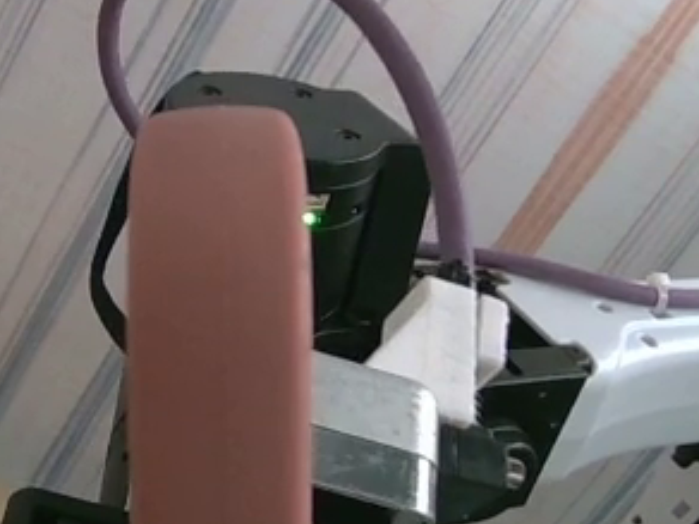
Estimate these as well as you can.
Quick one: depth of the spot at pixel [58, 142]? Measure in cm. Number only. 66.3
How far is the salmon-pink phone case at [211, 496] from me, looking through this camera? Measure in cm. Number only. 5.7
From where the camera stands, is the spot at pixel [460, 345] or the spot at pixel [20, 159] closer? spot at pixel [460, 345]
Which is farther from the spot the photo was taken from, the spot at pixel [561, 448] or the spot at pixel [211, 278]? spot at pixel [561, 448]
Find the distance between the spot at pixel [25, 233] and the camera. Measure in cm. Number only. 68.3
